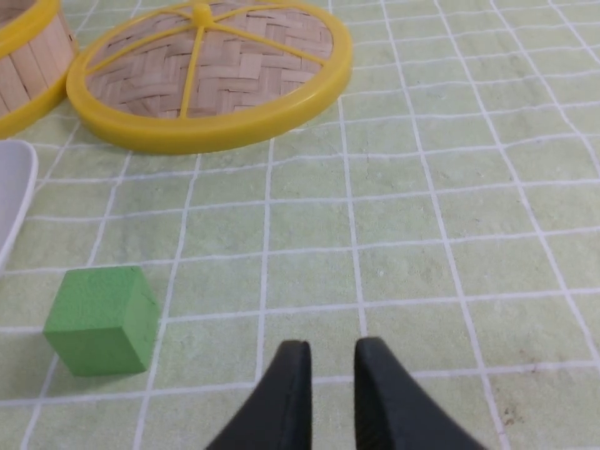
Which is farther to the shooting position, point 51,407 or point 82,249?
point 82,249

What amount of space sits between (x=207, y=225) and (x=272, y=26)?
0.20m

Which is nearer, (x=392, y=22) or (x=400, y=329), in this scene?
(x=400, y=329)

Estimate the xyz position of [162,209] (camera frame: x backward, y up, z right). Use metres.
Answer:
(-0.343, 0.010, -0.083)

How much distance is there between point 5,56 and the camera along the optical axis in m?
0.40

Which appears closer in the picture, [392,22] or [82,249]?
[82,249]

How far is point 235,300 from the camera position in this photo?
0.932 feet

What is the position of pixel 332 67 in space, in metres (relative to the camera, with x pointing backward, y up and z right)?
(-0.425, 0.118, 0.024)

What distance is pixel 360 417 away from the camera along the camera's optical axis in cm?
10.5

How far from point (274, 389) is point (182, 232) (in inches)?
9.59

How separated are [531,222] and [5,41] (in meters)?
0.36

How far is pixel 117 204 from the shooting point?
0.35m

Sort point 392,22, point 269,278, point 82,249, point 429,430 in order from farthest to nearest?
point 392,22
point 82,249
point 269,278
point 429,430

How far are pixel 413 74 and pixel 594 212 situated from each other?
0.19 meters

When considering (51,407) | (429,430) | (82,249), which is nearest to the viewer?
(429,430)

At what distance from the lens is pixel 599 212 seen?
30.6cm

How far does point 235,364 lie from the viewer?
10.06 inches

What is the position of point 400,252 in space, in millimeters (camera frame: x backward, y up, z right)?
(-298, -14, 53)

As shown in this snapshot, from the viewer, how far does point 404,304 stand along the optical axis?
0.27 m

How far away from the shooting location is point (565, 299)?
26.5cm

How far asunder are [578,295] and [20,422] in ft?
0.84

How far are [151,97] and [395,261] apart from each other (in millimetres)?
217

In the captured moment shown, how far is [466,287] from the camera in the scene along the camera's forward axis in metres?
0.28
